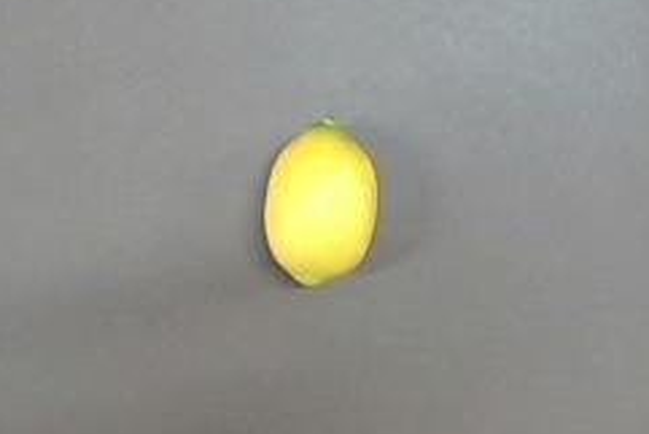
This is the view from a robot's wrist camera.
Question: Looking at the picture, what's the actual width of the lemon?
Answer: 2.4 inches.

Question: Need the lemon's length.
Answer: 3.5 inches.

